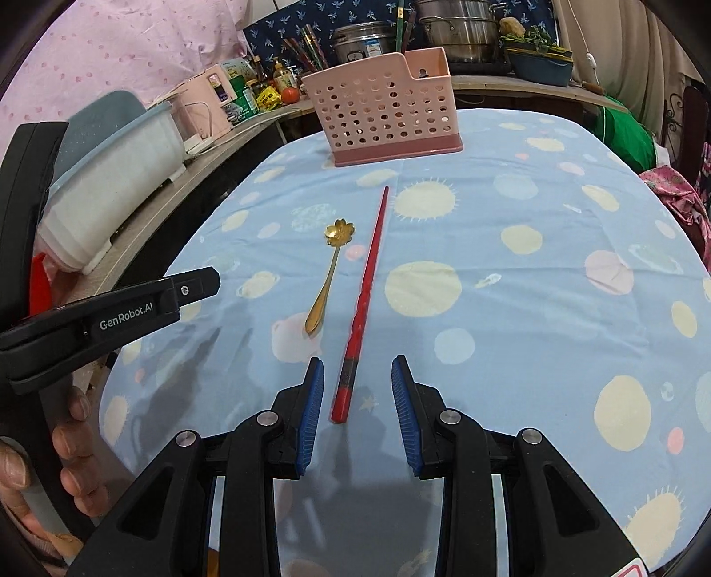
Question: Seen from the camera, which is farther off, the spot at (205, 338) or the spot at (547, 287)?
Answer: That's the spot at (205, 338).

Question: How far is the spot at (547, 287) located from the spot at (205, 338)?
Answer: 278 millimetres

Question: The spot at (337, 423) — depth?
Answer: 145 millimetres from the camera.

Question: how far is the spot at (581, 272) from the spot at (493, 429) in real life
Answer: Somewhere around 131 millimetres.

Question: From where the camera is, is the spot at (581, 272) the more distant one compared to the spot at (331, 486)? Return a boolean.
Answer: true

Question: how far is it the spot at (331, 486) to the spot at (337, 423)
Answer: Around 38 millimetres.

